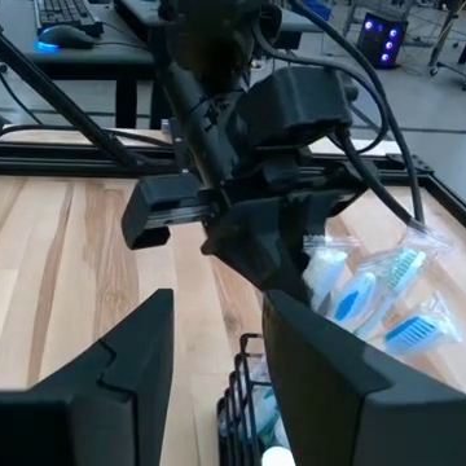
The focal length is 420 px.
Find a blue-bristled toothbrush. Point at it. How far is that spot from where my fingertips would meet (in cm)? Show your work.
Where the fingertips would meet: at (220, 306), depth ~ 10.9 cm
Blue-bristled toothbrush: at (416, 334), depth ~ 22.3 cm
Ahead = object depth - fingertip depth = 22.3 - 10.9 = 11.4 cm
Right of the fingertips ~ 11.6 cm
Down from the fingertips ~ 3.5 cm
Total distance = sqrt(ahead**2 + right**2 + down**2) = sqrt(11.4**2 + 11.6**2 + 3.5**2) = 16.6 cm
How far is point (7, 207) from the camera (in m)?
0.563
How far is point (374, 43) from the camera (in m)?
4.519
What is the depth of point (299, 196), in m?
0.267
